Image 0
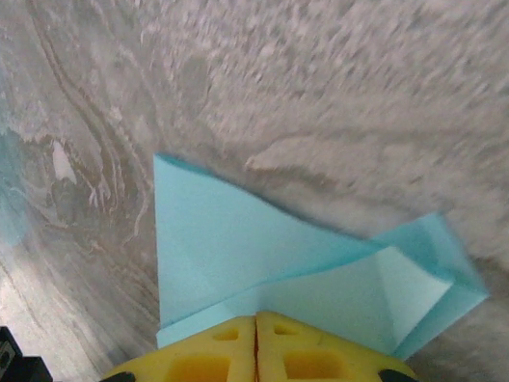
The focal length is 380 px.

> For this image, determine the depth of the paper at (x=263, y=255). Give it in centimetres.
About 8.8 centimeters.
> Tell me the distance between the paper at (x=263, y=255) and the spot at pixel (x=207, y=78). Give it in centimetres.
About 4.3 centimeters.
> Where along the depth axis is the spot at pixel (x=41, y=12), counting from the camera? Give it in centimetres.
About 13.5 centimeters.
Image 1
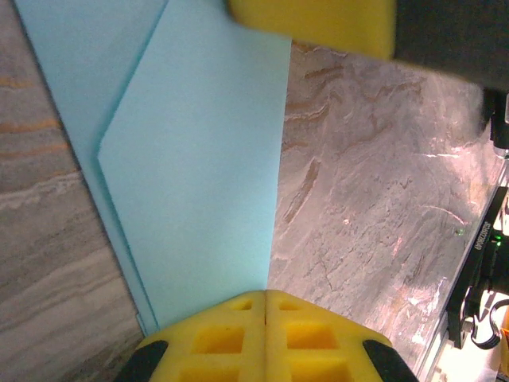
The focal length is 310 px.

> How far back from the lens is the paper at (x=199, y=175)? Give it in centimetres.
About 7.5 centimeters.
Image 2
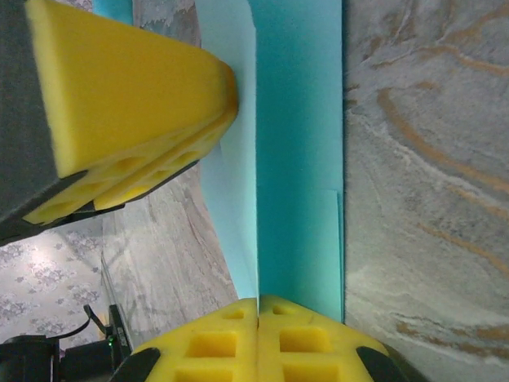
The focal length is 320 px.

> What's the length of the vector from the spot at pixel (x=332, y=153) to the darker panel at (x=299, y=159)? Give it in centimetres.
About 1.0 centimeters.
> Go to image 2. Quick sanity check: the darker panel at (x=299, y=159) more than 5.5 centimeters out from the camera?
Yes.
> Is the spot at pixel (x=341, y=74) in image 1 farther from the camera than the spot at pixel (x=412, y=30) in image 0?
Yes.
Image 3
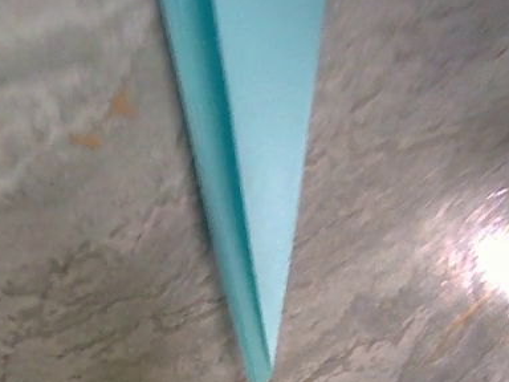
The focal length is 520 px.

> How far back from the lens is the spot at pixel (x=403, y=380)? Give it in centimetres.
About 14.6 centimeters.
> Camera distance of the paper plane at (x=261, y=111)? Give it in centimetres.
About 9.3 centimeters.
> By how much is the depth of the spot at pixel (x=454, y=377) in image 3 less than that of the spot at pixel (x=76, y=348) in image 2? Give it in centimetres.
22.1 centimeters.
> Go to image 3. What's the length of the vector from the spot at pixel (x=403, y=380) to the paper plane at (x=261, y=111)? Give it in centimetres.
About 9.5 centimeters.
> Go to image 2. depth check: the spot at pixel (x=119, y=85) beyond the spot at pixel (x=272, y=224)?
No.
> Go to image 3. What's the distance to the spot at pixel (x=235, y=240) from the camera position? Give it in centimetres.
About 9.3 centimeters.
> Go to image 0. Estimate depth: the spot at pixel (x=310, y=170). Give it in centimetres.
About 7.3 centimeters.
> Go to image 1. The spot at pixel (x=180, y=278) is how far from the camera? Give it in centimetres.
About 7.5 centimeters.
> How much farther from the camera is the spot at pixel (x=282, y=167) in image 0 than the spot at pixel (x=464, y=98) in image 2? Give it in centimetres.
2.3 centimeters.
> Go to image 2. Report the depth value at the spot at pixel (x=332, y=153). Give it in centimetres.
About 8.0 centimeters.
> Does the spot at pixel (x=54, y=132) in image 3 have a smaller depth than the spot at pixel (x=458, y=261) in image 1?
Yes.
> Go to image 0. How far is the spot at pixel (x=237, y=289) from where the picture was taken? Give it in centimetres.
About 9.8 centimeters.
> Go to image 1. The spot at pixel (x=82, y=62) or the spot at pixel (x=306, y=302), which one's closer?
The spot at pixel (x=82, y=62).
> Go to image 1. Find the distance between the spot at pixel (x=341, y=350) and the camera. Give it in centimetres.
About 6.0 centimeters.
